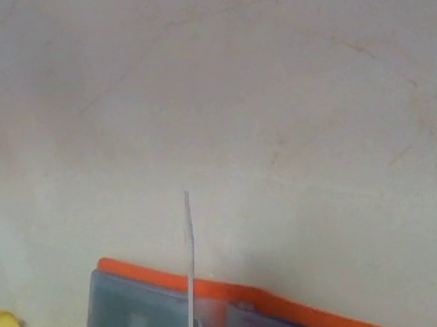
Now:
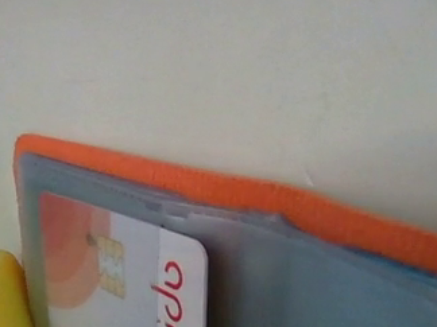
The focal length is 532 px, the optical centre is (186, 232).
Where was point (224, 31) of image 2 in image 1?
[174, 206]
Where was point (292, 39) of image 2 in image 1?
[201, 211]
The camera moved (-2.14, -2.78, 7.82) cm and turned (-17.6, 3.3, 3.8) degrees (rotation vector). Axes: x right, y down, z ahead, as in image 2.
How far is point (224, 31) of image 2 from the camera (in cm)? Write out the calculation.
Same point in image 1: (174, 206)
Lens distortion: small
With the camera's turn undone = (174, 206) rotated by (17.6, -3.3, -3.8) degrees = (134, 36)
Parallax in x = 134 − 224 = -90 px
Pixels from centre = 134 − 186 = -52 px
Depth = (focal length × move right − pixels from centre × move ahead) ÷ parallax = (532 × (-2.14) − (-52) × 7.82) ÷ (-90) = (-1138.48 − (-406.64)) ÷ (-90) = -731.84 ÷ (-90) = 8.1 cm
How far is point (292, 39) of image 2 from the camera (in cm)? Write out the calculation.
Same point in image 1: (201, 211)
Lens distortion: small
With the camera's turn undone = (201, 211) rotated by (17.6, -3.3, -3.8) degrees = (163, 40)
Parallax in x = 163 − 292 = -129 px
Pixels from centre = 163 − 186 = -23 px
Depth = (focal length × move right − pixels from centre × move ahead) ÷ parallax = (532 × (-2.14) − (-23) × 7.82) ÷ (-129) = (-1138.48 − (-179.86)) ÷ (-129) = -958.62 ÷ (-129) = 7.4 cm
